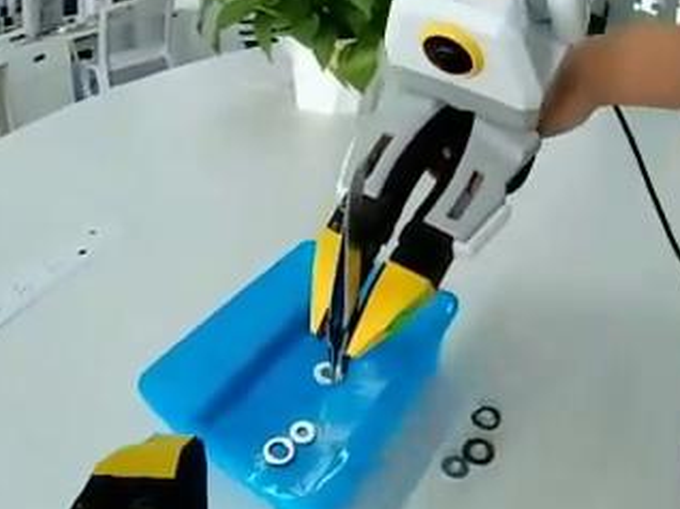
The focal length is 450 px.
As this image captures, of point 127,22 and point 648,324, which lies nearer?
point 648,324

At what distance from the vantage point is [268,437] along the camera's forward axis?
0.253 metres

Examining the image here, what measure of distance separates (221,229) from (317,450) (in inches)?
10.06

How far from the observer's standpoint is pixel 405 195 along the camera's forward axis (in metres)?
0.224

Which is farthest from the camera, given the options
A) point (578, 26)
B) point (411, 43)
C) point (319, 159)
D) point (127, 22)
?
point (127, 22)

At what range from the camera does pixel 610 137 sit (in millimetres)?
678

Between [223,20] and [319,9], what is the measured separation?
0.441 feet

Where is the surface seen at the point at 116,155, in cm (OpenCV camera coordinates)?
(-33.7, -13.9, 59.8)

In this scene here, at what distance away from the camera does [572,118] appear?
221mm

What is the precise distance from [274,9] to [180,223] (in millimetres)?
332

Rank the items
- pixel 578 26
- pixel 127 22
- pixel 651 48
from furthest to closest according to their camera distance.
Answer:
pixel 127 22 → pixel 651 48 → pixel 578 26

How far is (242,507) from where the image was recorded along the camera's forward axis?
21.7cm

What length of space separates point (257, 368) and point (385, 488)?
4.58 inches

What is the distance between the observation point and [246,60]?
1.078 meters

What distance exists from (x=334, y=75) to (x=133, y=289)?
414mm

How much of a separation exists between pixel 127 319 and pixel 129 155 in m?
0.351

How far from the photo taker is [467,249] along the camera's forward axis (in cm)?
19.0

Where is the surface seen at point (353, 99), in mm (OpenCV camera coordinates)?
(16, -249, 701)

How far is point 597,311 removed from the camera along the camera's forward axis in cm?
33.1

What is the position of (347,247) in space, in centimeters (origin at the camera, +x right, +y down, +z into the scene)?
(0.3, -0.3, 20.7)

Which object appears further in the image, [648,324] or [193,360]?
[648,324]

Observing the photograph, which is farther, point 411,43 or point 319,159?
point 319,159

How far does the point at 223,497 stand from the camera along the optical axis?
0.222 m
